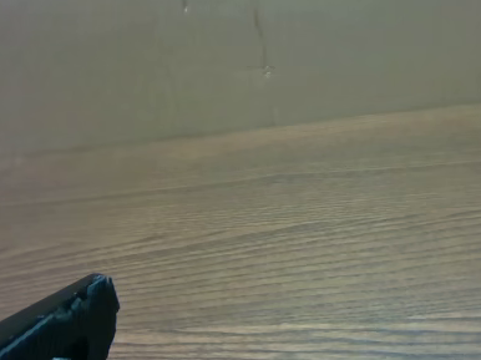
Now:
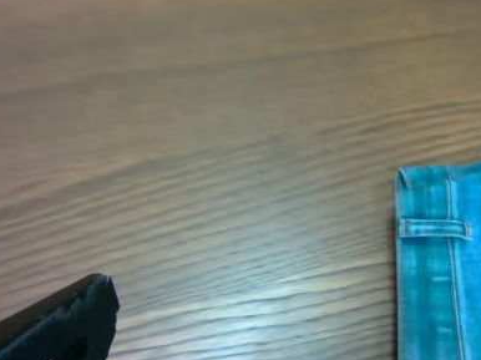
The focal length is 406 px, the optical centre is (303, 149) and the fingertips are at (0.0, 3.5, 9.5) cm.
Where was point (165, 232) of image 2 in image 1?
[307, 270]
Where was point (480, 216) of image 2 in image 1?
out of view
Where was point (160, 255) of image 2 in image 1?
[301, 285]
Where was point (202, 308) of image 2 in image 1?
[331, 328]
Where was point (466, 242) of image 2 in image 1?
out of view
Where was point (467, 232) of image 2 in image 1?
out of view
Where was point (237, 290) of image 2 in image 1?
[365, 319]
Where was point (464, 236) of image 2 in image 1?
out of view
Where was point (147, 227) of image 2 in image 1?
[294, 265]
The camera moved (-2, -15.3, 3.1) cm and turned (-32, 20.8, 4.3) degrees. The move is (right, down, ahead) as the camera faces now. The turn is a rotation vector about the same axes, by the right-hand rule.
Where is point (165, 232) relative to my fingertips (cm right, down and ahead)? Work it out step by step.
Match in image 1: (307, 270)
Lens distortion: small
Corrected for the turn = (307, 270) rotated by (32, -20.8, -4.3) degrees = (151, 40)
Shift in y = 40 - 232 = -192 px
Pixels from centre = 40 - 149 = -109 px
Depth = (focal length * move down - pixels from centre * move ahead) / shift = (406 * (-15.3) - (-109) * 3.1) / (-192) = (-6211.8 - (-337.9)) / (-192) = -5873.9 / (-192) = 30.6 cm
Right of the camera = (x - centre x) * depth / focal length = (165 - 303) * 30.6 / 406 = -10.4 cm
Down from the camera = (y - centre y) * depth / focal length = (232 - 149) * 30.6 / 406 = 6.3 cm
Offset = (right, down, depth) - fingertips = (-10.4, 6.3, 30.6) - (0.0, 3.5, 9.5) = (-10.4, 2.8, 21.1) cm
Between the fingers? no
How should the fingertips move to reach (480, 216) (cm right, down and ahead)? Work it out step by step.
Match in image 1: out of view, so can't triangulate
Estimated depth ~ 28.2 cm
Right of the camera = (x - centre x) * depth / focal length = (480 - 303) * 28.2 / 406 = 12.3 cm
Down from the camera = (y - centre y) * depth / focal length = (216 - 149) * 28.2 / 406 = 4.7 cm
Offset = (right, down, depth) - fingertips = (12.3, 4.7, 28.2) - (0.0, 3.5, 9.5) = (12.3, 1.2, 18.7) cm
Between the fingers? no
